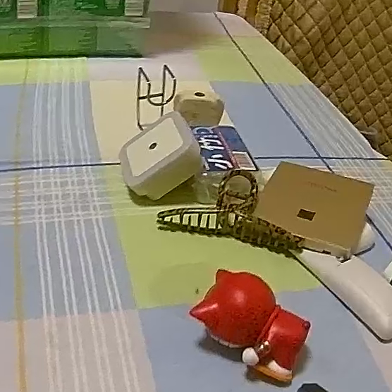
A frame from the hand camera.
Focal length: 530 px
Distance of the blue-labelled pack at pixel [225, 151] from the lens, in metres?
The camera is 0.439 metres from the blue-labelled pack at pixel [225, 151].

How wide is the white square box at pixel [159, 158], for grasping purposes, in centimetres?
It measures about 6.6 centimetres.

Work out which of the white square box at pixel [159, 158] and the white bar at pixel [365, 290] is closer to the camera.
That's the white bar.

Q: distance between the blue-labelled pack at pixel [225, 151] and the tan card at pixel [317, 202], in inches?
roughly 3.6 inches

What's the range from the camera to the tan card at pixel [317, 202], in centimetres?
The camera is 40.3 centimetres from the tan card at pixel [317, 202].

